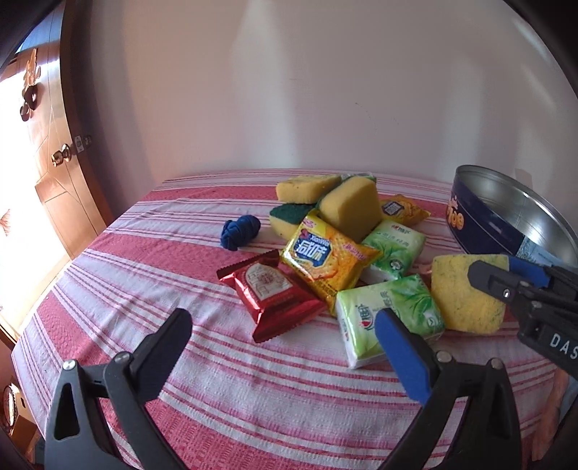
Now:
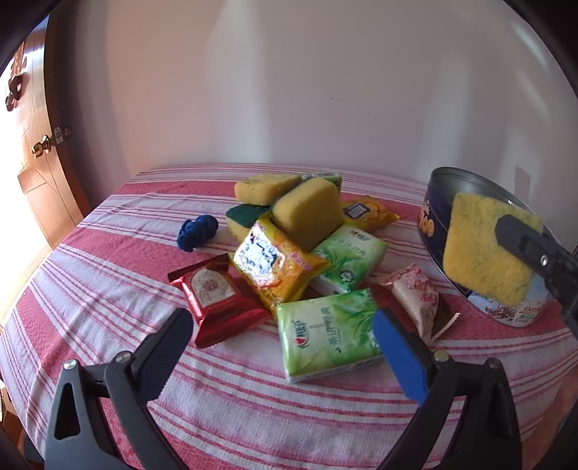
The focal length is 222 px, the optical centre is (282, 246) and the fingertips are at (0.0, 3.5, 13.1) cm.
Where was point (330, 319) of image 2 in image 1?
[389, 302]
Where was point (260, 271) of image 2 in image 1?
[314, 263]
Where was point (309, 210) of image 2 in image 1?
[355, 206]
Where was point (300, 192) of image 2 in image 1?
[345, 189]
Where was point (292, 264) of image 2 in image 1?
[347, 255]
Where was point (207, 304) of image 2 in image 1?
[265, 297]
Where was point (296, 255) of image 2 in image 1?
[350, 246]
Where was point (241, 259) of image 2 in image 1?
[292, 254]
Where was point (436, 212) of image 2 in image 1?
[465, 206]
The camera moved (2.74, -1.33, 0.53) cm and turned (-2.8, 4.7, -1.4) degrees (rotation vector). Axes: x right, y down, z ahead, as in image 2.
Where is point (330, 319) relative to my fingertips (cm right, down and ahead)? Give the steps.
In image 1: (389, 302)
Lens distortion: too large to triangulate
Depth by eye ≈ 12.7 cm
Right of the camera ≈ 2.9 cm
Down from the camera ≈ 4.4 cm
Offset = (right, down, depth) - fingertips = (2.9, 4.4, 12.7) - (0.0, 3.5, 13.1) = (2.9, 0.9, -0.4) cm
Between the fingers? maybe
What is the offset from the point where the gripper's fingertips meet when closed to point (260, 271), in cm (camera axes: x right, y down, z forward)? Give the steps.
In image 1: (314, 263)
Lens distortion: small
Without the rotation = (314, 263) rotated by (2.8, -4.7, 1.4) degrees = (295, 253)
Shift in x = 295 - 260 = 35 px
Pixels from centre = 295 - 282 = 13 px
Depth = (focal length * move right - pixels from centre * move ahead) / shift = (222 * 2.74 - 13 * 0.53) / 35 = (608.28 - 6.89) / 35 = 601.39 / 35 = 17.2 cm
Right of the camera = (x - centre x) * depth / focal length = (260 - 282) * 17.2 / 222 = -1.7 cm
Down from the camera = (y - centre y) * depth / focal length = (271 - 246) * 17.2 / 222 = 1.9 cm
Offset = (right, down, depth) - fingertips = (-1.7, 1.9, 17.2) - (0.0, 3.5, 13.1) = (-1.7, -1.6, 4.1) cm
Between the fingers? no
